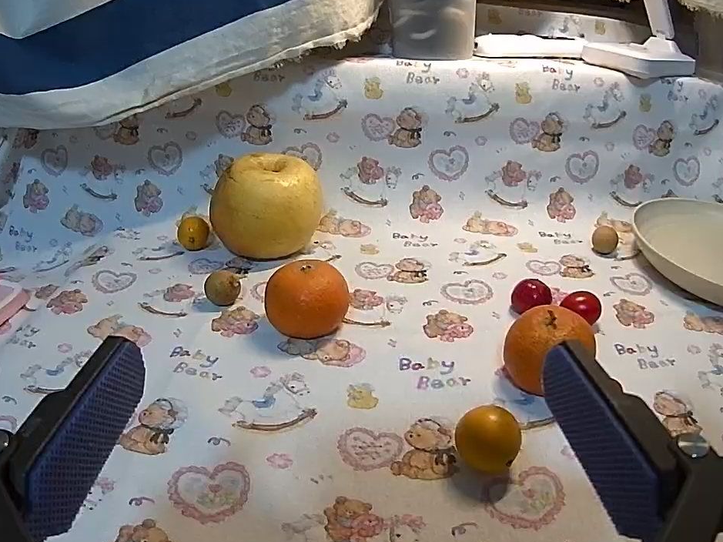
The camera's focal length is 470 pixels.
Suppose the image were accidentally flipped horizontally. Would the orange seen at column 540, row 327 then show up to the right or left of the small yellow fruit seen at column 194, row 229? left
Using column numbers that increase to the right, is the column of the small yellow fruit seen at column 194, row 229 the smaller number compared with the orange seen at column 540, row 327? yes
